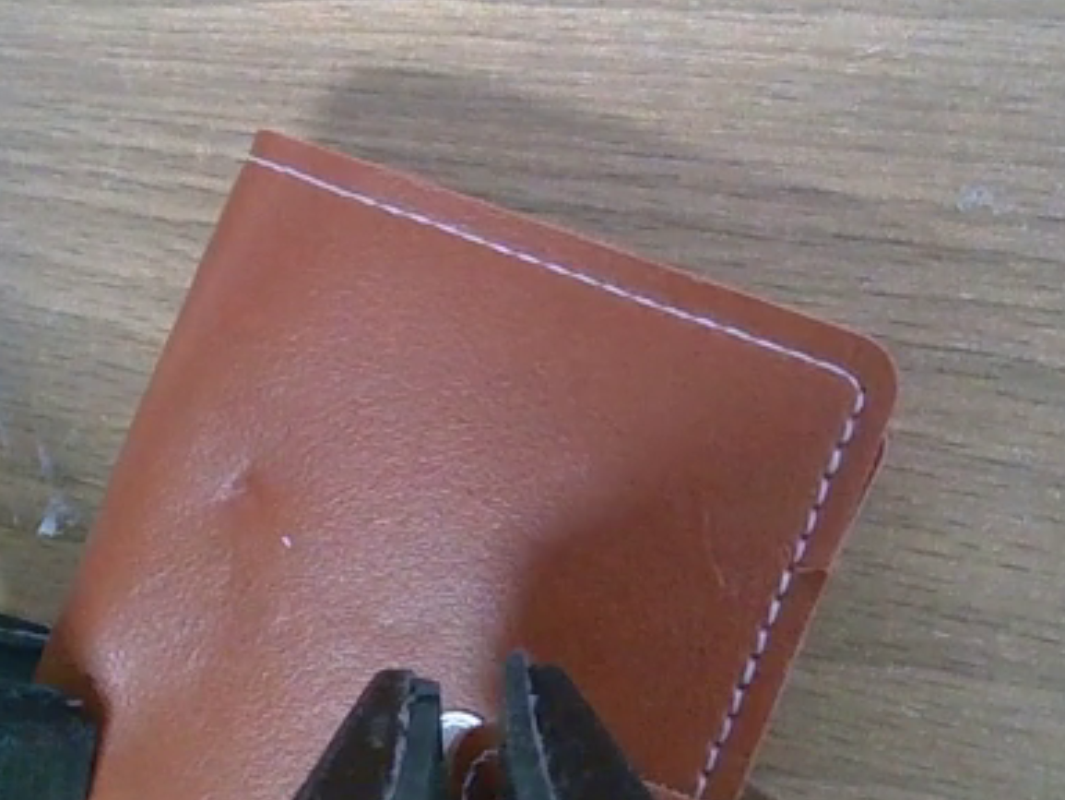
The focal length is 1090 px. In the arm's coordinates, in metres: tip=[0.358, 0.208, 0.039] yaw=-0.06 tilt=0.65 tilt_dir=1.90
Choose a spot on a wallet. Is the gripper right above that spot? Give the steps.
Wallet: pixel (446, 435)
Going straight down, the gripper lands at: (500, 708)
Gap right in the image ≈ -0.005 m
Gap up in the image ≈ 0.027 m
Image right, in the arm's axes = (cos(yaw), sin(yaw)) = (cos(-0.06), sin(-0.06)) = (0.998, -0.060)
Image up, in the arm's axes = (-sin(yaw), cos(yaw)) = (0.060, 0.998)
Move = gap right × image right + gap up × image up = -0.005 × (0.998, -0.060) + 0.027 × (0.060, 0.998) = (-0.003, 0.027) m
New position = tip + move = (0.358, 0.208) + (-0.003, 0.027) = (0.355, 0.235) m
Length of the move = √((-0.003)² + 0.027²) = 0.027 m
Lined up (within 0.02 m)? 0.027 ≥ 0.02, so no
